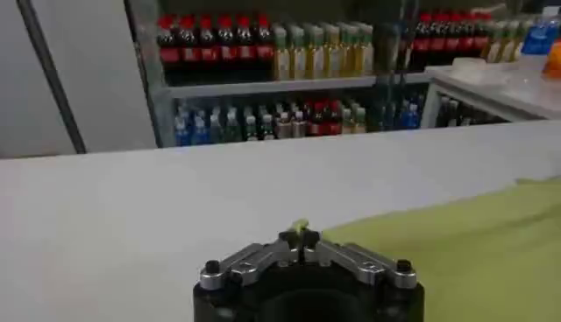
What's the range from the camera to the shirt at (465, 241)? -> approximately 30.0 centimeters
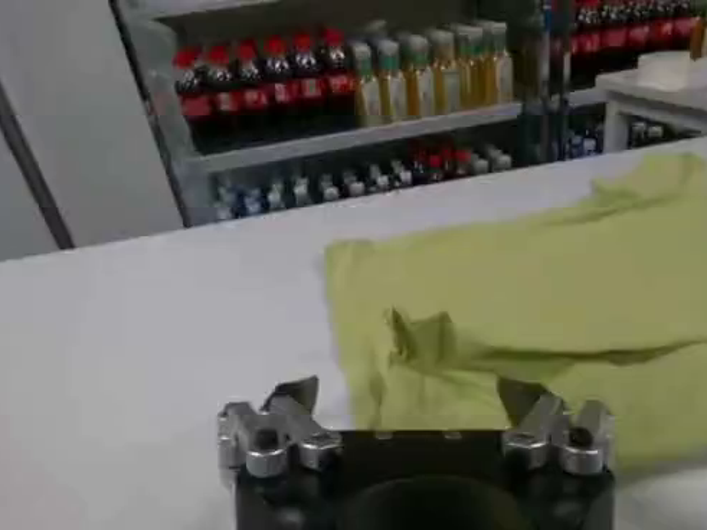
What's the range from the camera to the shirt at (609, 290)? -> approximately 33.1 centimeters
